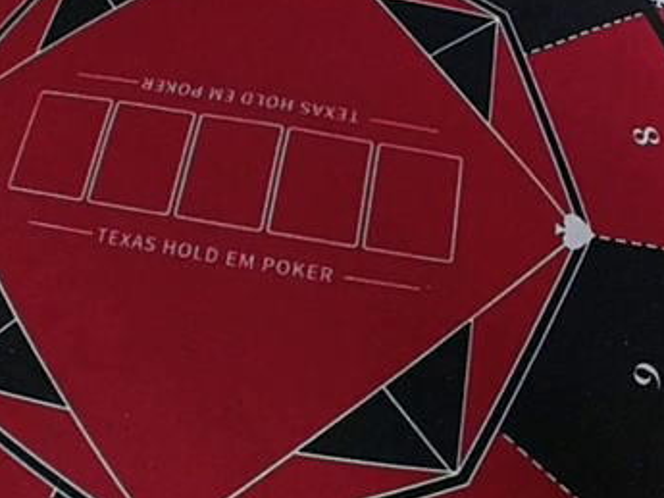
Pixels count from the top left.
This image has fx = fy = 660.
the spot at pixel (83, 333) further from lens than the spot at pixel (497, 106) No
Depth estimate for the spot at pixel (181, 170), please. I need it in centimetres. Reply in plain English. Maybe 25.6 centimeters.
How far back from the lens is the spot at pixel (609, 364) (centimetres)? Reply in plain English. Somewhere near 24.1 centimeters.
